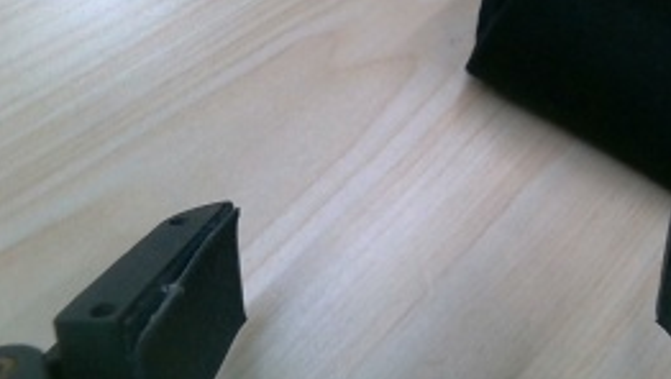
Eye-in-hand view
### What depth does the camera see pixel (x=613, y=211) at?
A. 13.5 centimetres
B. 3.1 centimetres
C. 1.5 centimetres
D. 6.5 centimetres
A.

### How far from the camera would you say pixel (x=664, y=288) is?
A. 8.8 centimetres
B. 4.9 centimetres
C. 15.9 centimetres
A.

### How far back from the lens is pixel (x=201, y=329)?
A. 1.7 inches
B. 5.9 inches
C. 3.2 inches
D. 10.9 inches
C.

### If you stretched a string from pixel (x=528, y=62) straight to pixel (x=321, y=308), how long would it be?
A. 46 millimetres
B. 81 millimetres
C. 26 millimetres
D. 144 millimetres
B.

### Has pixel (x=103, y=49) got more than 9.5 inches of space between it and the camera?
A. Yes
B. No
B.

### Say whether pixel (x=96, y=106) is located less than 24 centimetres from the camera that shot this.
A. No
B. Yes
B.

